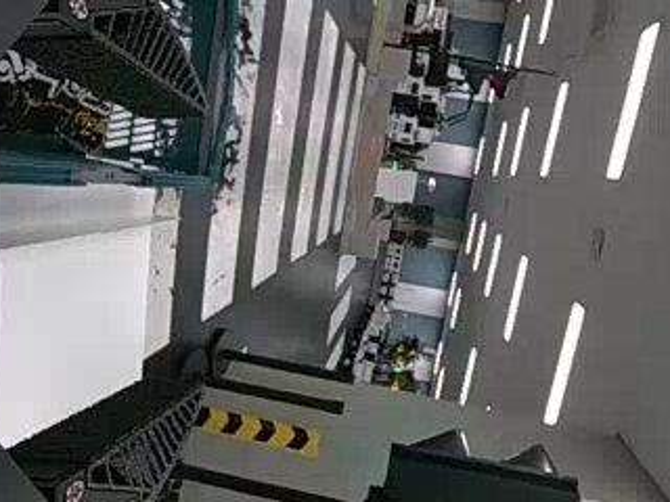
Of the two, the point at (666, 103) and the point at (344, 254), the farther is the point at (344, 254).
For the point at (660, 26) versus the point at (562, 367), closer to the camera is the point at (660, 26).
The point at (668, 421) has a depth from the camera of 7.8 ft.
The estimated distance from the point at (660, 26) to the point at (668, 421) is 10.0 ft.
Comparing the point at (610, 212) and the point at (474, 434), the smaller distance from the camera belongs to the point at (474, 434).
